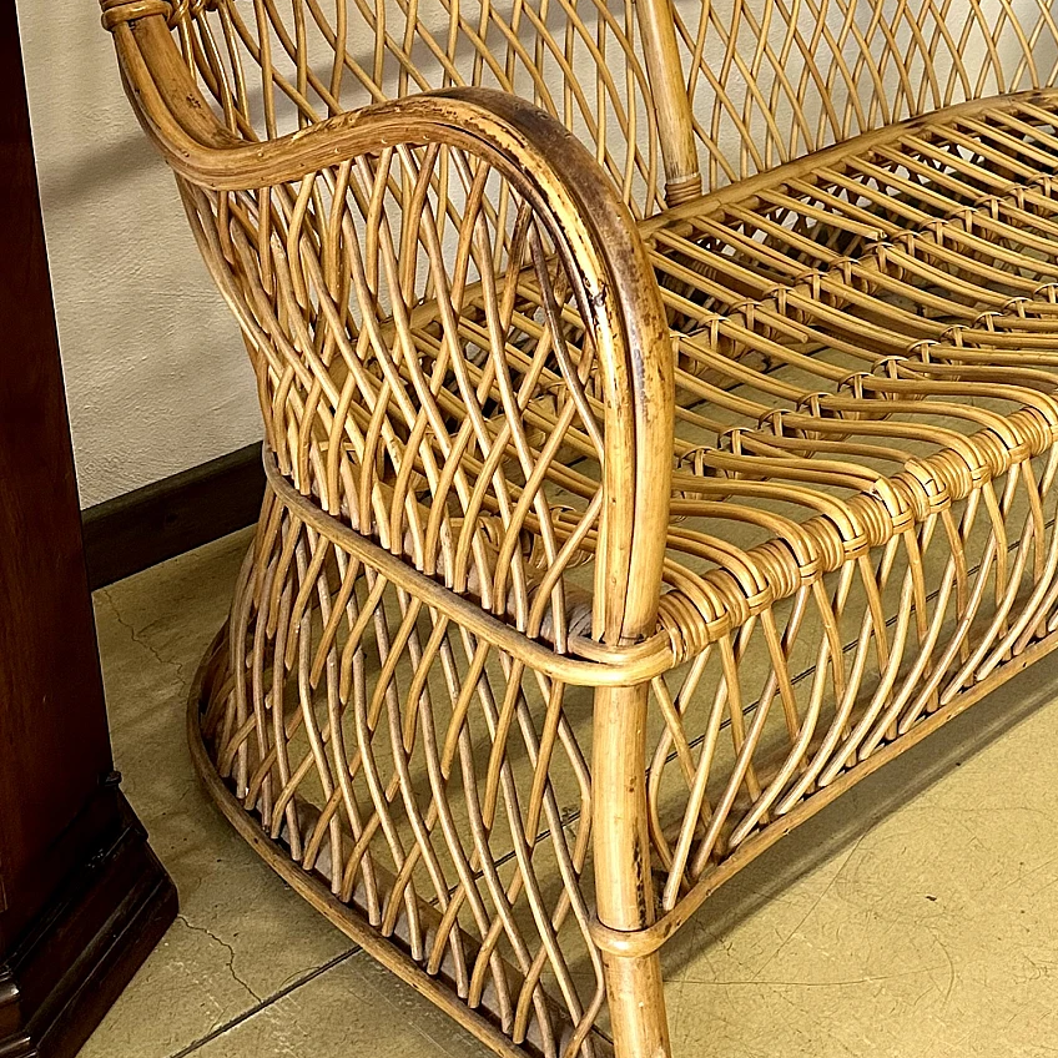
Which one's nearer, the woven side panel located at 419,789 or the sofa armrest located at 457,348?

the sofa armrest

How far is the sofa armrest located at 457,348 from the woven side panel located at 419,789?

57.5 centimetres

